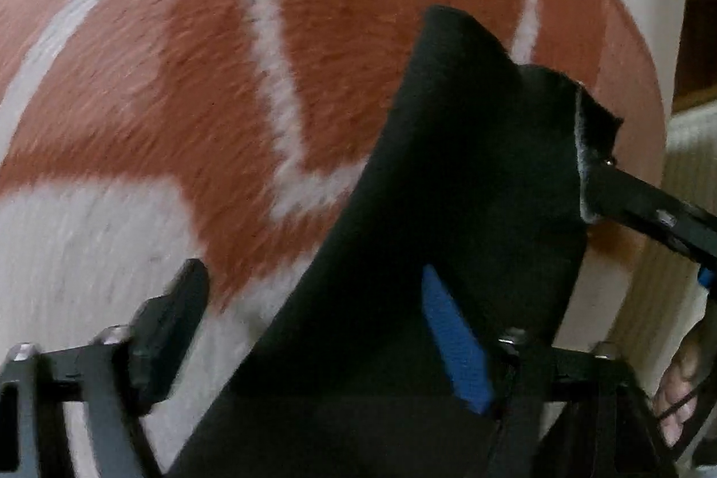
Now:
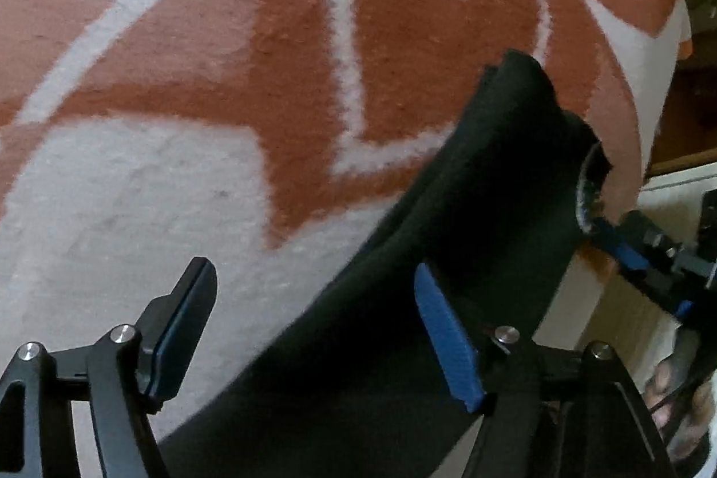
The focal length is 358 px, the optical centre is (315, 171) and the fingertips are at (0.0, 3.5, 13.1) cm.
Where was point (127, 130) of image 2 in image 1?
[54, 199]
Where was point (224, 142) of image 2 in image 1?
[147, 199]
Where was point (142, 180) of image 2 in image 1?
[76, 250]
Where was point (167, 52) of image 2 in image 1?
[79, 101]
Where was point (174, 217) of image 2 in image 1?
[112, 286]
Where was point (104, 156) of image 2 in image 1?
[40, 228]
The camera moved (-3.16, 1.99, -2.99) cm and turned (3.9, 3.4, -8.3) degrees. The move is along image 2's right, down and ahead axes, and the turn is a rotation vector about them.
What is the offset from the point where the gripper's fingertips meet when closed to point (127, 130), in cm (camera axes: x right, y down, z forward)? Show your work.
In image 1: (54, 199)
Lens distortion: too large to triangulate
Estimated depth ≈ 13.9 cm
Right of the camera ≈ -8.1 cm
Down from the camera ≈ -1.7 cm
From the fingertips = (right, down, depth) − fingertips = (-8.1, -1.7, 13.9) − (0.0, 3.5, 13.1) = (-8.1, -5.2, 0.8) cm
Is that point where the fingertips would close? no
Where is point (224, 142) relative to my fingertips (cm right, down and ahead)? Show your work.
In image 1: (147, 199)
Lens distortion: too large to triangulate
Estimated depth ≈ 14.4 cm
Right of the camera = (x − centre x) × depth ÷ focal length = (224 − 315) × 14.4 ÷ 358 = -3.7 cm
Down from the camera = (y − centre y) × depth ÷ focal length = (142 − 171) × 14.4 ÷ 358 = -1.2 cm
From the fingertips = (right, down, depth) − fingertips = (-3.7, -1.2, 14.4) − (0.0, 3.5, 13.1) = (-3.7, -4.7, 1.3) cm
Is that point where the fingertips would close? no
